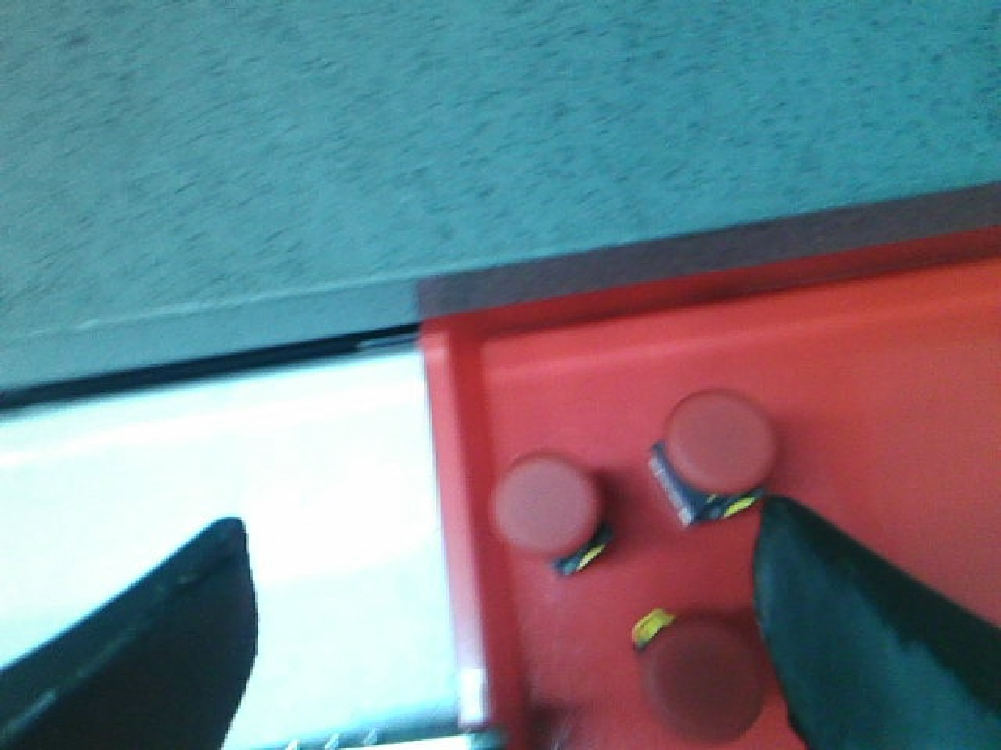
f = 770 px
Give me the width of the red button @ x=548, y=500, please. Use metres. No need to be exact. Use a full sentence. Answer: Edge to edge, the red button @ x=548, y=500 spans 0.04 m.
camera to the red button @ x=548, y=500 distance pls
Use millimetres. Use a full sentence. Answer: In this image, the depth of the red button @ x=548, y=500 is roughly 264 mm.
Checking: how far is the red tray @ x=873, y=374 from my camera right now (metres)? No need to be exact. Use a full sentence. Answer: The estimated depth of the red tray @ x=873, y=374 from the camera is 0.34 m.
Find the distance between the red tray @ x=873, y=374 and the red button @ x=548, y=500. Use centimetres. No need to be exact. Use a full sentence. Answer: Measured in 3D, the distance from the red tray @ x=873, y=374 to the red button @ x=548, y=500 is 17 cm.
